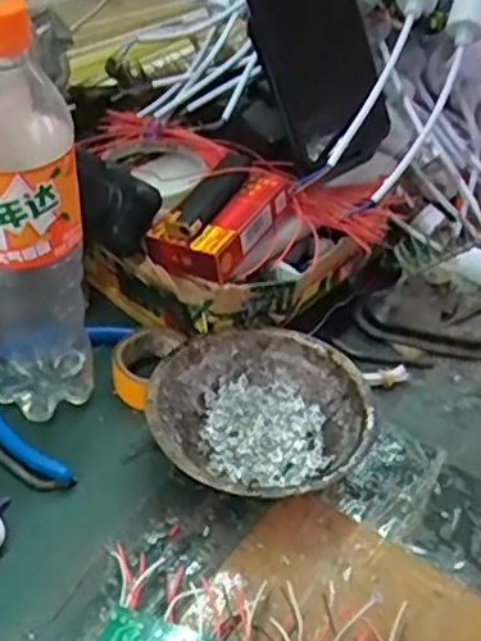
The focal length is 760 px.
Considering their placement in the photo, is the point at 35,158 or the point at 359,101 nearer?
the point at 35,158

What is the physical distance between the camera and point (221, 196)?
48.9 centimetres

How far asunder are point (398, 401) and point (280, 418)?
8.6 cm

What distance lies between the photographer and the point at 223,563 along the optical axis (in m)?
0.40

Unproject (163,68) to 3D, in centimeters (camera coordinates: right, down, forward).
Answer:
(-7.6, -24.9, 75.0)

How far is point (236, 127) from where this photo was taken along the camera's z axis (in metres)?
0.54

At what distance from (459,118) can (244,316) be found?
10.74 inches

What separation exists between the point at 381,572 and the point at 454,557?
0.147ft

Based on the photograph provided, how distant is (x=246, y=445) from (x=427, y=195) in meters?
0.29

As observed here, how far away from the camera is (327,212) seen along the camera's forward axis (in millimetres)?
511

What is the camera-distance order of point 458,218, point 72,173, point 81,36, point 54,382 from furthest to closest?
1. point 81,36
2. point 458,218
3. point 54,382
4. point 72,173

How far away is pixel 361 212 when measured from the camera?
503 millimetres

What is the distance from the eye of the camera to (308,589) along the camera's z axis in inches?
15.23

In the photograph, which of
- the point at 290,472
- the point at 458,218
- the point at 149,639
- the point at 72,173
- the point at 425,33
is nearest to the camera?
the point at 149,639

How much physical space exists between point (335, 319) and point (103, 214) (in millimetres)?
183

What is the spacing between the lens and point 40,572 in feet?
1.27

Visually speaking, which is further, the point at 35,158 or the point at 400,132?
the point at 400,132

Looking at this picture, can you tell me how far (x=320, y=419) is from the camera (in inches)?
18.38

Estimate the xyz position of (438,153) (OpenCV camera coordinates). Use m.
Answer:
(0.149, -0.126, 0.578)

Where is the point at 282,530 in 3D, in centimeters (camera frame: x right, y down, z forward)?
(2.3, 11.3, 41.3)

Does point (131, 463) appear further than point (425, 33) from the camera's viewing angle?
No

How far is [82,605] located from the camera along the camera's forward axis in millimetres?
376

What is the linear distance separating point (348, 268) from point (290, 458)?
0.16 metres
